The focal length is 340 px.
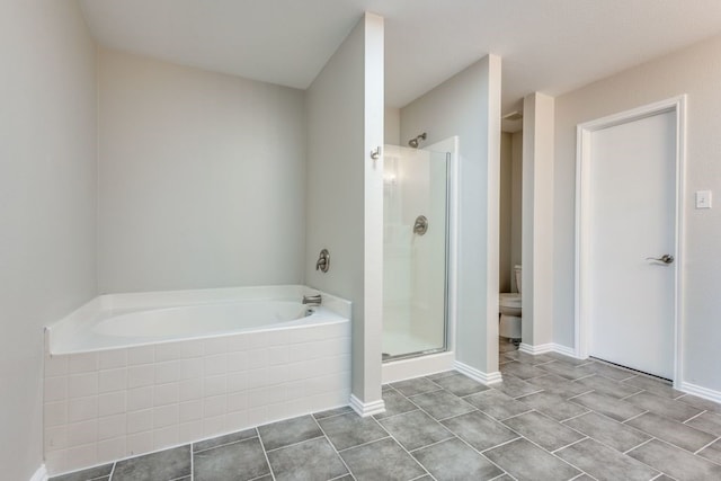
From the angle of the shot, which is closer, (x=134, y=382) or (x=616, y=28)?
(x=134, y=382)

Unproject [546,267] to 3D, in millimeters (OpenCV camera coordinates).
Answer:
(1703, 247, 3109)

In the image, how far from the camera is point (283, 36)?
221cm

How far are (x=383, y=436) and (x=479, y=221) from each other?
1591mm

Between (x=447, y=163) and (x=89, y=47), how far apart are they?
103 inches

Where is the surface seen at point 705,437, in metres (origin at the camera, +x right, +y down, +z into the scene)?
(1.78, 1.02, 1.76)

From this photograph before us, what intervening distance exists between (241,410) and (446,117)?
258 cm

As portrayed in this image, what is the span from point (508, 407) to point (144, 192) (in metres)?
2.88

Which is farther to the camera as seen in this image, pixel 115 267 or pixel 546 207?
pixel 546 207

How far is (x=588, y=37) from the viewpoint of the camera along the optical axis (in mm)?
2203

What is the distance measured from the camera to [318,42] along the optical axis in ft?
7.52

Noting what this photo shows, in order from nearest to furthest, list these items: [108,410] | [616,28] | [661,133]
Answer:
[108,410] → [616,28] → [661,133]

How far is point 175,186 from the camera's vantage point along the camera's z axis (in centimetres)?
260

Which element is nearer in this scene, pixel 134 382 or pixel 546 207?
pixel 134 382

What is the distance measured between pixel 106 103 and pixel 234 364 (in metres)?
2.05

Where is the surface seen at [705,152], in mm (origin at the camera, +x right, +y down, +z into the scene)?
(2251, -573, 2219)

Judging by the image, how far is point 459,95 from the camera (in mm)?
2721

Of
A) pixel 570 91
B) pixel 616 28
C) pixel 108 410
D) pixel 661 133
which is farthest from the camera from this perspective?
pixel 570 91

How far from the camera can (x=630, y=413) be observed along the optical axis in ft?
6.56

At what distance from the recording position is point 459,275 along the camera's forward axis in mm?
2729

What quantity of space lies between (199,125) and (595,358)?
3811mm

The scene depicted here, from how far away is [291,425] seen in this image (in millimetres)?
1869

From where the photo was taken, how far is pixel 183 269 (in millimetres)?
2643
